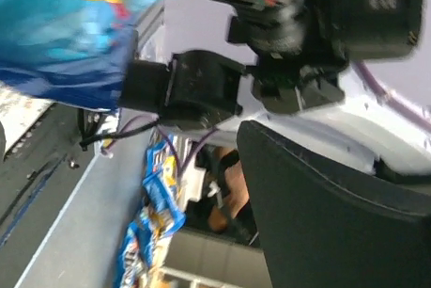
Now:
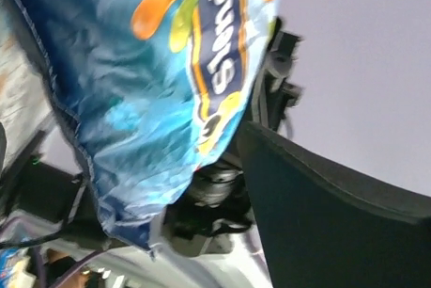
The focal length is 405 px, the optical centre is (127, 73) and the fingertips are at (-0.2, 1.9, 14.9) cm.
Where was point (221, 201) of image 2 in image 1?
[300, 47]
